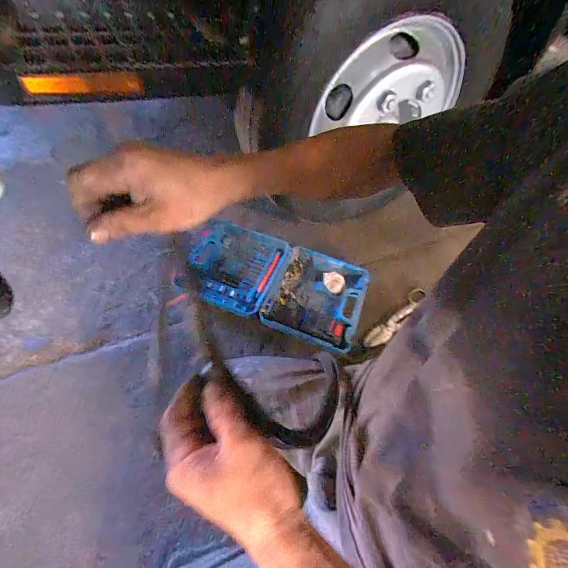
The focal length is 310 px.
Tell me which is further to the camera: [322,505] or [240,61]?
[240,61]

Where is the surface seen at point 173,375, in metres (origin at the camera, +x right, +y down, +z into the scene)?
(-0.242, 0.201, 0.677)

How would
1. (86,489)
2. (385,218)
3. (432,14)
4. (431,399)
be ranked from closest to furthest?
(431,399)
(86,489)
(432,14)
(385,218)

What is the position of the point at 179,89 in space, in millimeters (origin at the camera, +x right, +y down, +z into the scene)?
(-204, -379, 601)

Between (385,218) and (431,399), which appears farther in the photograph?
(385,218)

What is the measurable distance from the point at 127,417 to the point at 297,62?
32.22 inches

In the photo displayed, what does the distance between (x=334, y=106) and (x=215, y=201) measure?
0.592m

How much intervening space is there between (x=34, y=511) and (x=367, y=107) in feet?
3.469

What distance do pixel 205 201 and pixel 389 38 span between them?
701 millimetres

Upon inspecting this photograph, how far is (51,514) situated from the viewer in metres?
0.555

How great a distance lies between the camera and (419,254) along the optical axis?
3.173ft

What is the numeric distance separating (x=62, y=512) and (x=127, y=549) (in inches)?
5.62

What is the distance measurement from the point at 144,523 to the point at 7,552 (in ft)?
0.713

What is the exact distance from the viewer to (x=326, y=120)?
0.748m

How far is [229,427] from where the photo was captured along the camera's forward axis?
222 millimetres

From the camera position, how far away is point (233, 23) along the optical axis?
0.465 metres

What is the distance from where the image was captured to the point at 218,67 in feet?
1.783

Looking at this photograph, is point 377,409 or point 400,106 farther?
point 400,106

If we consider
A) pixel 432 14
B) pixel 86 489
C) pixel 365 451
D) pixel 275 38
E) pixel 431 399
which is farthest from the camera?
pixel 432 14

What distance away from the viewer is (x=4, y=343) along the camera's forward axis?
2.310 ft

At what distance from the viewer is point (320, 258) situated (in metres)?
0.940

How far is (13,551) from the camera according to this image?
0.519 meters

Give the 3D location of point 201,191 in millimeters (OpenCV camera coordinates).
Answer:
(-68, -77, 256)
